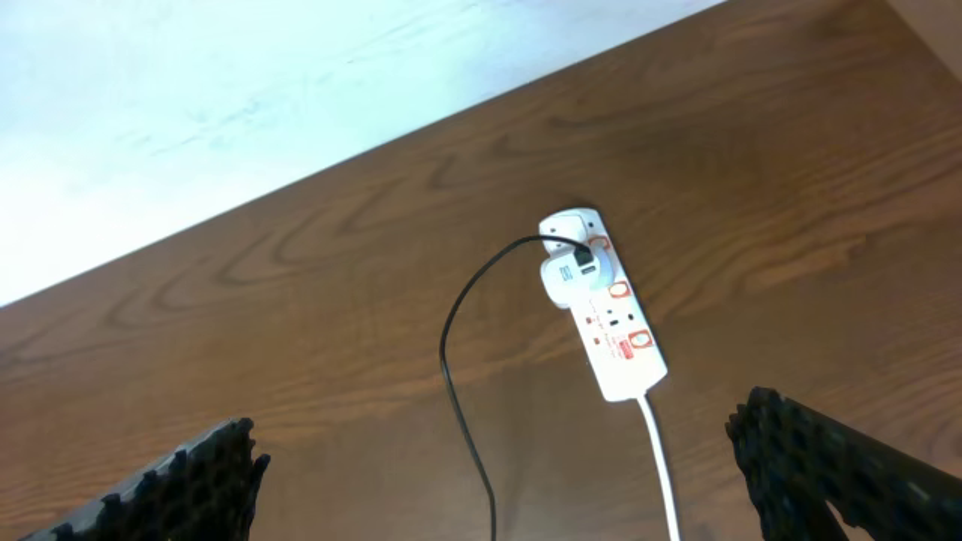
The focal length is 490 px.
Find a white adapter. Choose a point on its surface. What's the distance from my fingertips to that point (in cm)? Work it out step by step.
Where the fingertips would meet: pixel (475, 447), depth ≈ 9.5 cm
White adapter: pixel (589, 287), depth ≈ 48.6 cm
Ahead = object depth - fingertip depth = 48.6 - 9.5 = 39.1 cm
Right of the fingertips ≈ 11.3 cm
Down from the fingertips ≈ -1.5 cm
Total distance = √(ahead² + right² + down²) = √(39.1² + 11.3² + (-1.5)²) = 40.7 cm
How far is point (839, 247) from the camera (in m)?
0.469
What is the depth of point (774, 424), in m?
0.081
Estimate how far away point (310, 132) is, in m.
0.626
